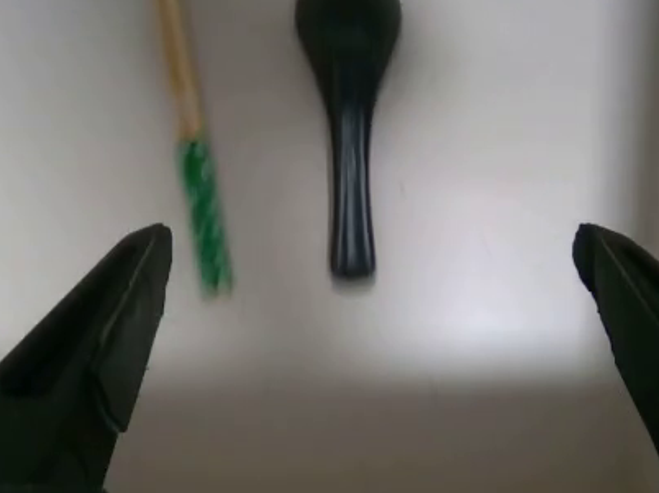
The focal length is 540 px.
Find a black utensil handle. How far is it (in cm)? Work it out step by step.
Location: (351, 259)
Opposite edges: (352, 82), (352, 279)
Span in the image = 279 - 82 = 197 px
Real span ≈ 8.8 cm
Distance from the camera = focal length × real span / span in the image = 540 × 8.8 / 197 = 24.1 cm
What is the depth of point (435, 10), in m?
0.233
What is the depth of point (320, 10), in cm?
21.7
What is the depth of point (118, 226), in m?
0.249
